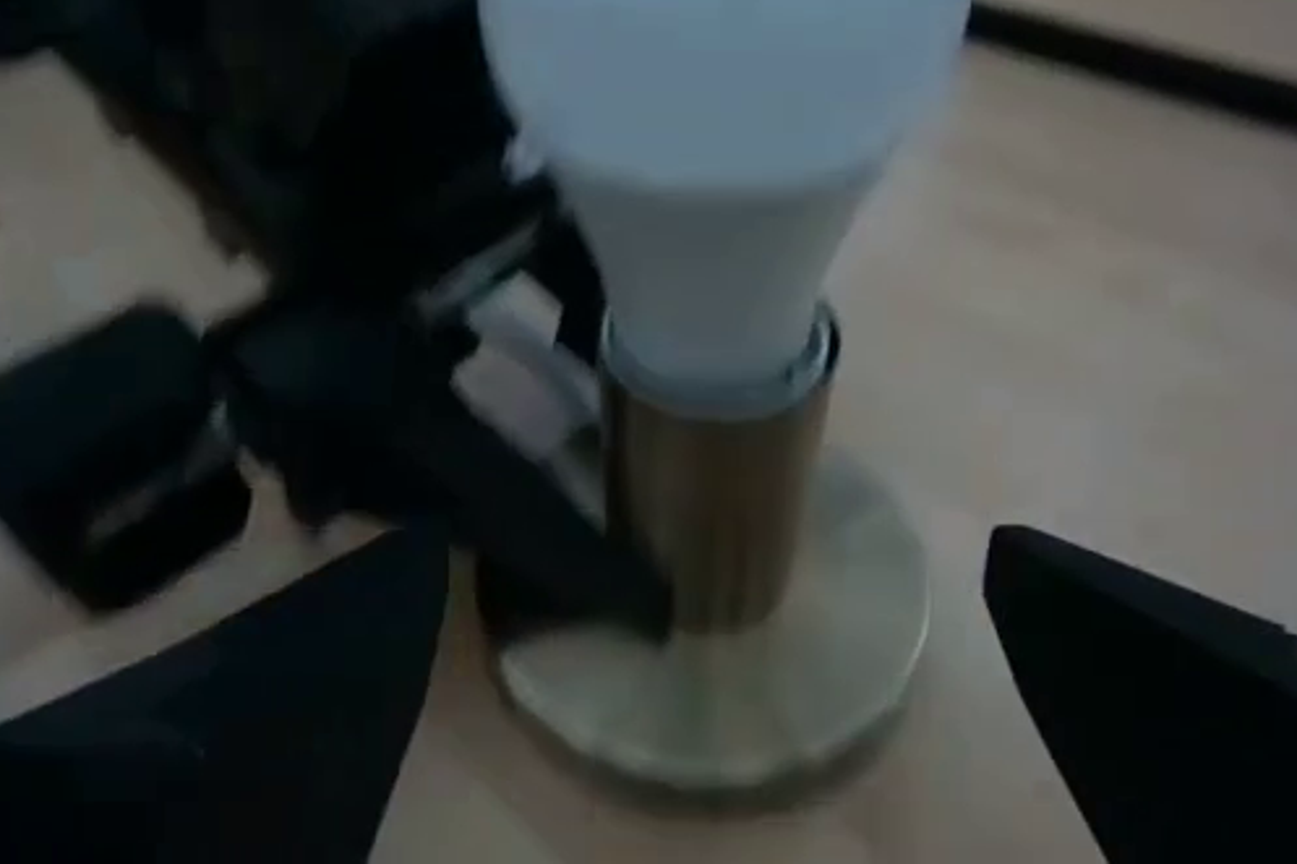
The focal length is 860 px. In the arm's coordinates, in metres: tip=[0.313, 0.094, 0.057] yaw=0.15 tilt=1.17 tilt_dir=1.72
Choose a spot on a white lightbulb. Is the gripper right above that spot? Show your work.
White lightbulb: pixel (716, 108)
Spot straight below the gripper: (701, 797)
Offset right in the image ≈ -0.002 m
Offset up in the image ≈ 0.029 m
Image right, in the arm's axes = (cos(yaw), sin(yaw)) = (cos(0.15), sin(0.15)) = (0.989, 0.149)
Image up, in the arm's axes = (-sin(yaw), cos(yaw)) = (-0.149, 0.989)
Move = offset right · image right + offset up · image up = -0.002 · (0.989, 0.149) + 0.029 · (-0.149, 0.989) = (-0.006, 0.028) m
New position = tip + move = (0.313, 0.094) + (-0.006, 0.028) = (0.307, 0.122) m
Distance to move = √((-0.006)² + 0.028²) = 0.029 m
Lined up (within 0.02 m)? 0.029 ≥ 0.02, so no
